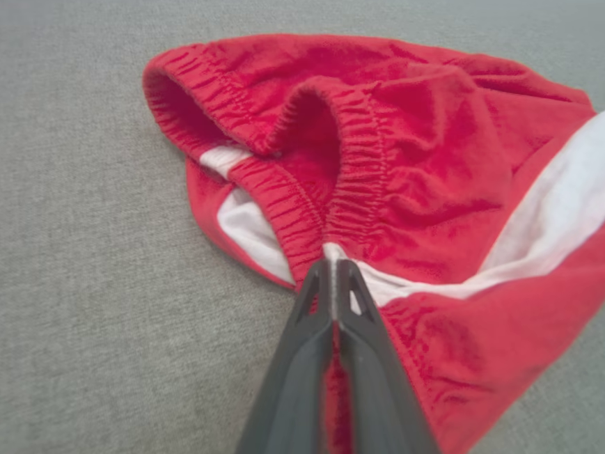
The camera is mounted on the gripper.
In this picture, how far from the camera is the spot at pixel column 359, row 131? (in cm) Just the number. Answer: 12
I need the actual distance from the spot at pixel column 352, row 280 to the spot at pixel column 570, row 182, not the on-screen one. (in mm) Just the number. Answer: 100
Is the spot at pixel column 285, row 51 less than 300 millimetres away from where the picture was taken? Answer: Yes.
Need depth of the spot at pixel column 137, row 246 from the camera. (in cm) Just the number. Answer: 13
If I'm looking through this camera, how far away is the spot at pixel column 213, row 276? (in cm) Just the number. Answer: 13
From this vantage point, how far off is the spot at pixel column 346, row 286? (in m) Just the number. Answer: 0.09
